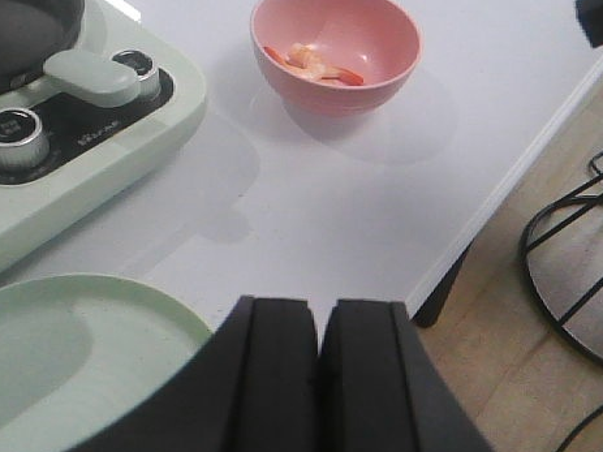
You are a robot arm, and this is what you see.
how much further is the spot at pixel (521, 222) than the spot at pixel (423, 166) from the cam
Report lengths in centimeters. No need to be exact. Number only.
111

What depth would a depth sensor at the camera report for the spot at pixel (533, 202), in centimeters? No need to be exact. Number only.
165

Measure how far the spot at pixel (423, 166) and the spot at pixel (250, 226) are from each other. Report lengths in centimeters. No need to be exact. Number only.
15

Range to the spot at pixel (128, 158), in centimeters? No need to be exact. Number only.
39

How much distance separates the camera from the spot at pixel (328, 206), in centimeters? No need to be exact. Number only.
46

